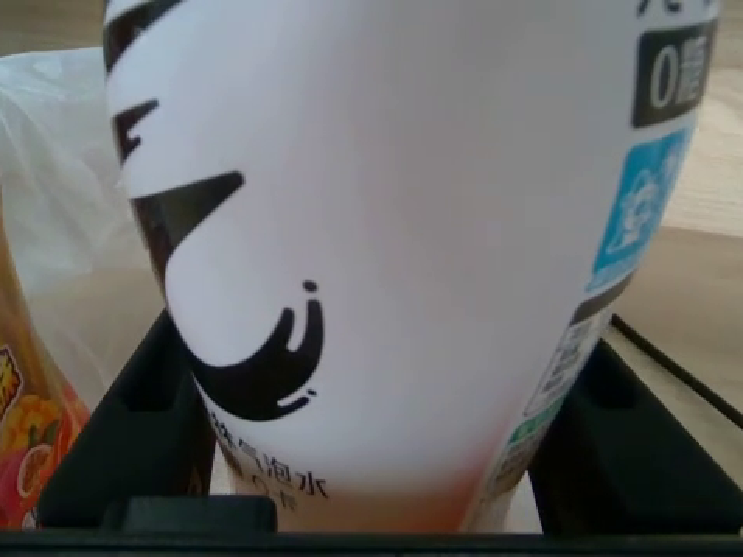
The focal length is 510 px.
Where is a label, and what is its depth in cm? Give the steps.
Pixel: (653, 162)
Opposite edges: (611, 281), (661, 139)
Span in pixels = √((661 − 611)² + (281 − 139)²) = 151 px
Actual span ≈ 1.6 cm
Depth = focal length × actual span / span in pixels = 510 × 1.6 / 151 = 5.4 cm
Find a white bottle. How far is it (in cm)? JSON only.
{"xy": [404, 153], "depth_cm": 4.9}
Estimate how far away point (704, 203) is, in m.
0.34
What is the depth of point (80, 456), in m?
0.07
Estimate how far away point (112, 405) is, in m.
0.08
